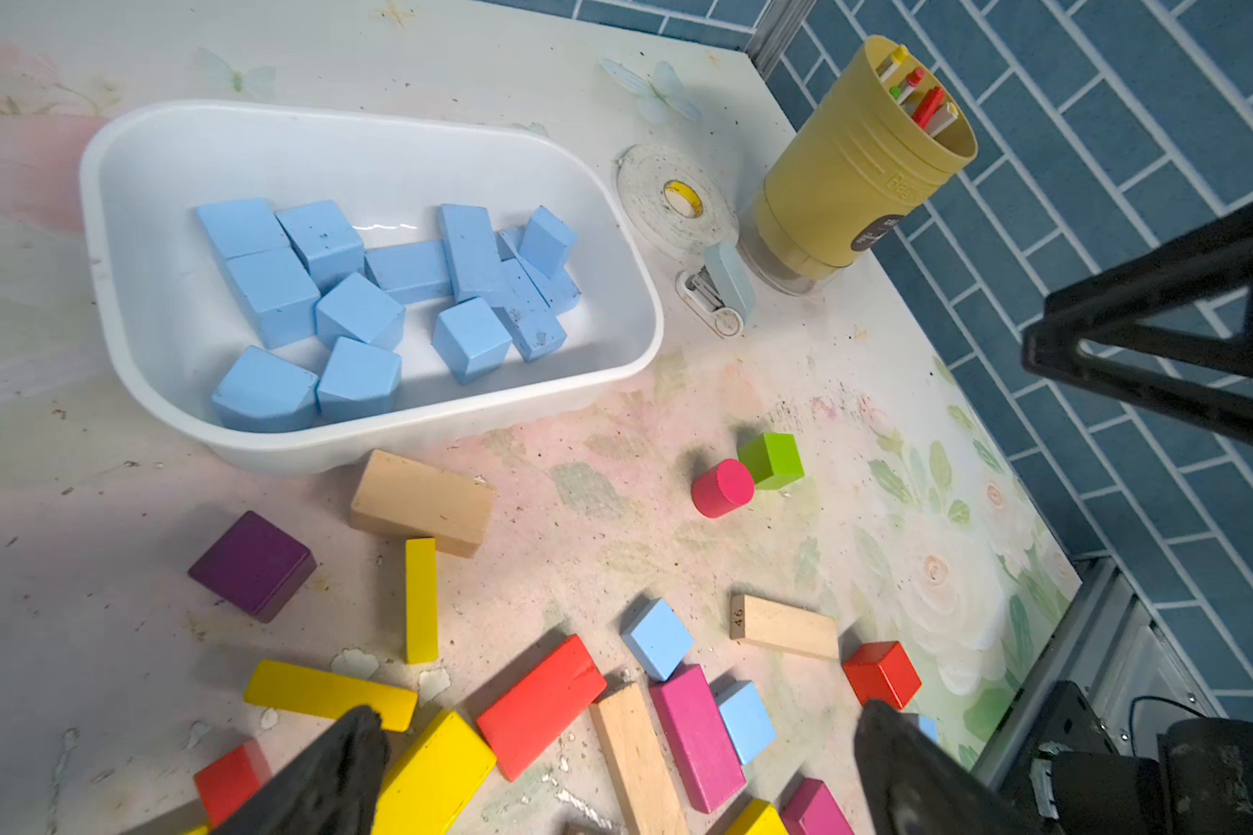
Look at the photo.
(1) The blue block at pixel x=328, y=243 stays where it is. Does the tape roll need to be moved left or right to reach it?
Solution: left
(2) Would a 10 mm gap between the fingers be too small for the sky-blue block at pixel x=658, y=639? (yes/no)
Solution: Yes.
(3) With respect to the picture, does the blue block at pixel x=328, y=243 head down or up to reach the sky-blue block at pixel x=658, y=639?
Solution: down
